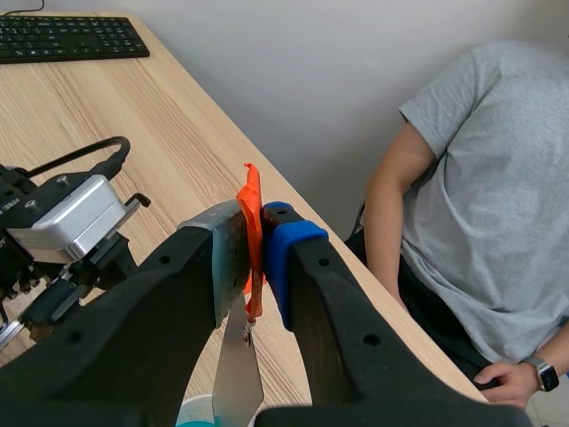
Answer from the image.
Which has more distance from the camera: the point at (335, 15) or the point at (542, 57)? the point at (335, 15)
I'd like to know which is nearer the camera: the point at (496, 351) or the point at (393, 75). the point at (496, 351)
I need the actual distance from the point at (335, 15) to the point at (494, 25), not the on-screen one. 32.7cm
Estimate how far the point at (542, 57) lies from the point at (388, 102) in the physical scene. 32.5cm
Estimate how far from the lens the point at (388, 102) is. 91.9cm
Work out how far the point at (427, 197) is from the camera's viewpoint. 78.3cm
